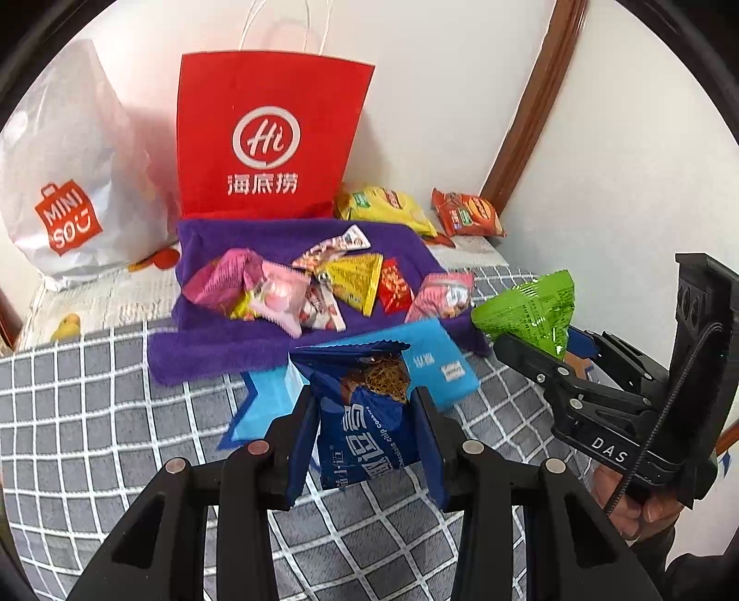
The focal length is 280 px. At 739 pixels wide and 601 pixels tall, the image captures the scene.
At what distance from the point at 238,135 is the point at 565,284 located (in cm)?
36.0

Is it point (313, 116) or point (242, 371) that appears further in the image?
point (313, 116)

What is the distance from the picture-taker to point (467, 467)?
0.069 meters

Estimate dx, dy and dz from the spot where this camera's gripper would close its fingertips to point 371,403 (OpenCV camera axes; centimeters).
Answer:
(0.3, -0.4, -2.6)

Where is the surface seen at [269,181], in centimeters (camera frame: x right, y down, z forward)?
(-12.5, -18.5, 32.9)

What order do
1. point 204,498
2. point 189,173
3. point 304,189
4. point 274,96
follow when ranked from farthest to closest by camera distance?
point 304,189 > point 189,173 > point 274,96 > point 204,498

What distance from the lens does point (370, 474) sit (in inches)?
4.28

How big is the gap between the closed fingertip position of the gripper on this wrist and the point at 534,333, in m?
0.108

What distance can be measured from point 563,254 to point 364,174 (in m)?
0.488

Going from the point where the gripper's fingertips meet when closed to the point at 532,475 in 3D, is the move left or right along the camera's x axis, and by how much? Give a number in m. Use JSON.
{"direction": "right", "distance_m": 0.050}

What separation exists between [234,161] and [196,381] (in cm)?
26.3

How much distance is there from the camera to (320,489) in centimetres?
20.4

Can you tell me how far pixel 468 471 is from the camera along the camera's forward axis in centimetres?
6.8

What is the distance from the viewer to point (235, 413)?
225mm

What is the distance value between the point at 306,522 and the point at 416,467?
11.2 centimetres

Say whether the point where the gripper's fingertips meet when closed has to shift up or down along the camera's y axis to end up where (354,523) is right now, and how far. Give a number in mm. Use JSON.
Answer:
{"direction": "down", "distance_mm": 130}

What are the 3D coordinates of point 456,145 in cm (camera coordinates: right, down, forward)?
(20.7, -39.4, 52.6)

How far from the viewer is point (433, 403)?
0.324 ft

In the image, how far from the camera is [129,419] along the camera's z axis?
180 mm

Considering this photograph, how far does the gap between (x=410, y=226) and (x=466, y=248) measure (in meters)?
0.144

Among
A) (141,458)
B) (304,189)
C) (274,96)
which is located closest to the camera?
(141,458)

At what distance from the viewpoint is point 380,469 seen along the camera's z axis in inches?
4.27

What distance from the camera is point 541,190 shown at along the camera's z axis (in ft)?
1.782

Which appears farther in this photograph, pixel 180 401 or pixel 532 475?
pixel 180 401

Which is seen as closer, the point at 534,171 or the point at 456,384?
the point at 456,384

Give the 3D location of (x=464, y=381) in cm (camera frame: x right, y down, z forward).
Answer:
(9.2, 5.5, 24.5)

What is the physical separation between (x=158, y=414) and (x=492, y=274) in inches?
21.18
